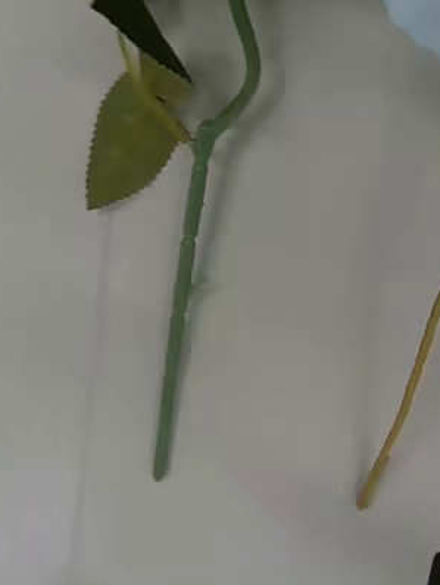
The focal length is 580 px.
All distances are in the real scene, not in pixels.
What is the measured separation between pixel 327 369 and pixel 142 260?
8.4 cm

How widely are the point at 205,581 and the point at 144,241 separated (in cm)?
18.5

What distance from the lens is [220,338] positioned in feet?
0.774

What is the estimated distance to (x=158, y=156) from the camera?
0.211 meters

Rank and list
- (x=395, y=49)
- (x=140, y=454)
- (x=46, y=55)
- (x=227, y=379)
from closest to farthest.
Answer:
(x=395, y=49), (x=46, y=55), (x=227, y=379), (x=140, y=454)

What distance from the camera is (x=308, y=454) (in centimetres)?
24.3

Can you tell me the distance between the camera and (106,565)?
0.327 metres

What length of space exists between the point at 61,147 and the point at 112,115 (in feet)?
0.100

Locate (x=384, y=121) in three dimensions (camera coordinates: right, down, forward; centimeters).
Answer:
(5.0, -5.3, 18.2)

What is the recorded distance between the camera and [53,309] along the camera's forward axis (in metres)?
0.263

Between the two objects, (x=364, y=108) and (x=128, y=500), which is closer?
(x=364, y=108)

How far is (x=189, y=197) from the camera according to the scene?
0.666 feet

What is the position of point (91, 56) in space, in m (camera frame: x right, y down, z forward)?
(-0.047, -0.087, 0.207)

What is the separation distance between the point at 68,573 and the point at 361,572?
18.4 cm

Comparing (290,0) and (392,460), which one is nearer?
(290,0)

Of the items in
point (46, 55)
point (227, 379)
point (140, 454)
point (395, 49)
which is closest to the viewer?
point (395, 49)

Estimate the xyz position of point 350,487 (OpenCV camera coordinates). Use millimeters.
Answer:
(53, 79, 241)

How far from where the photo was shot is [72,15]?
0.203 meters

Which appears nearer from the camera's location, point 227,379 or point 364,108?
point 364,108

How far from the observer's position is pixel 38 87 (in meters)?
0.220

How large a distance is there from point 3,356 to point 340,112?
20.3 cm

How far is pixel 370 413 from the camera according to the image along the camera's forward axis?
224 millimetres

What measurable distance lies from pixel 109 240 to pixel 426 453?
0.147 metres
